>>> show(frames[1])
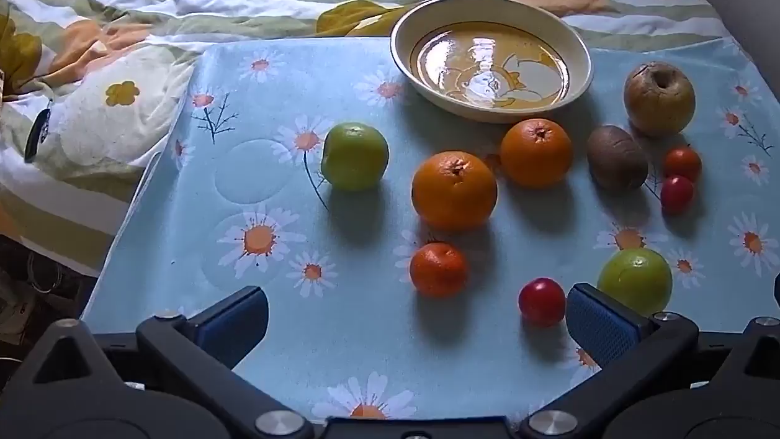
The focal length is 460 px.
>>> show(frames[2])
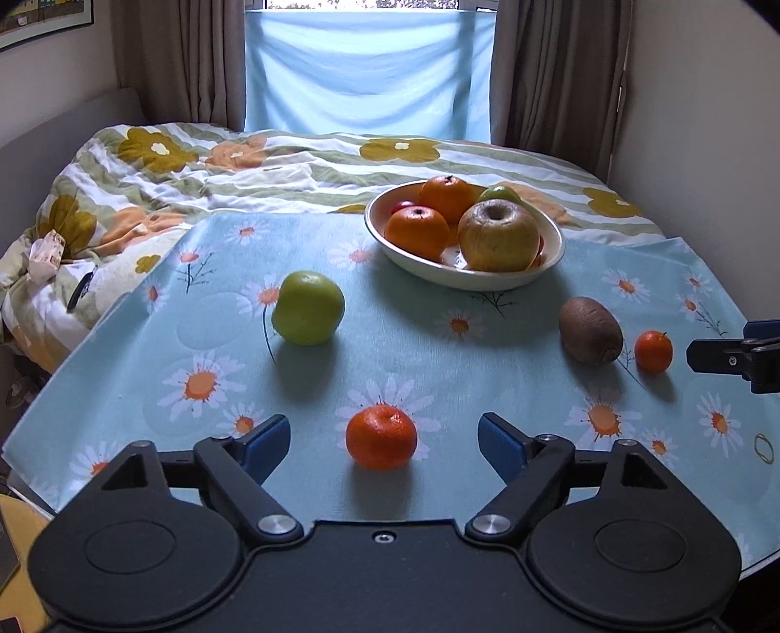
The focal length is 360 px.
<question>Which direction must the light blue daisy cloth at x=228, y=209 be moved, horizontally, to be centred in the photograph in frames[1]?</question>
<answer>right</answer>
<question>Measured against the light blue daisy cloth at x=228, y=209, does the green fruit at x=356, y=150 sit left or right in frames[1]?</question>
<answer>right</answer>
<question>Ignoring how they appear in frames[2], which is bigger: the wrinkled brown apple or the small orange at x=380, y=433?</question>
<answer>the wrinkled brown apple</answer>
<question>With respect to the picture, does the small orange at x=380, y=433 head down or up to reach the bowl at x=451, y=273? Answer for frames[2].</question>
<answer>up</answer>
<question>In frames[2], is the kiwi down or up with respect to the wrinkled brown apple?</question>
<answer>down</answer>
